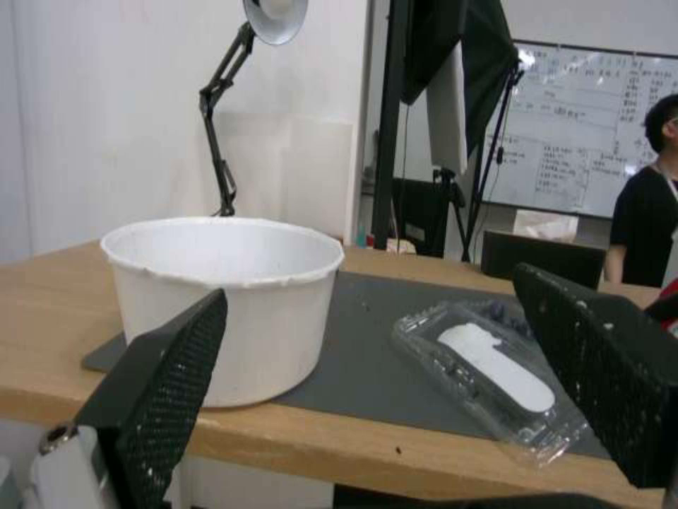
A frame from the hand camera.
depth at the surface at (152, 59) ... 88 centimetres.
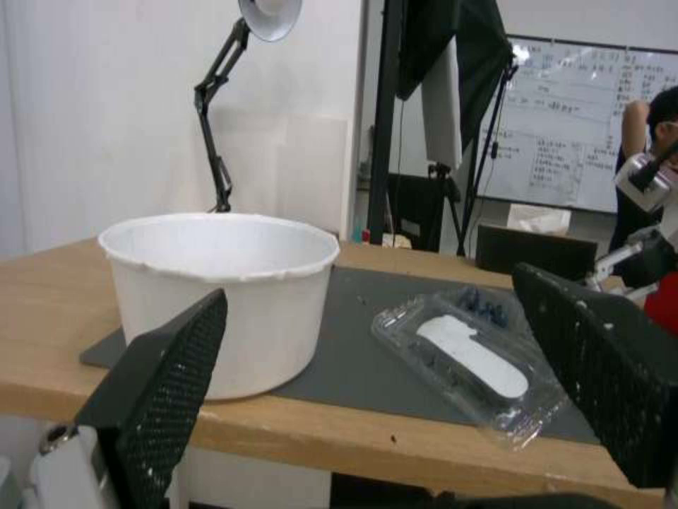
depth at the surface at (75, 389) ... 28 centimetres.
